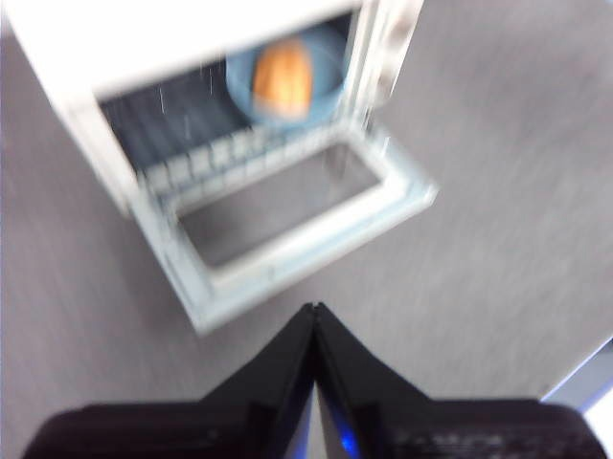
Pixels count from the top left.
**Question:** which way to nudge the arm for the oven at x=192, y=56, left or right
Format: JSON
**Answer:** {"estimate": "left"}

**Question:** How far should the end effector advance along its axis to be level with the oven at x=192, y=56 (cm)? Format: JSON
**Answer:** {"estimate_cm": 25.4}

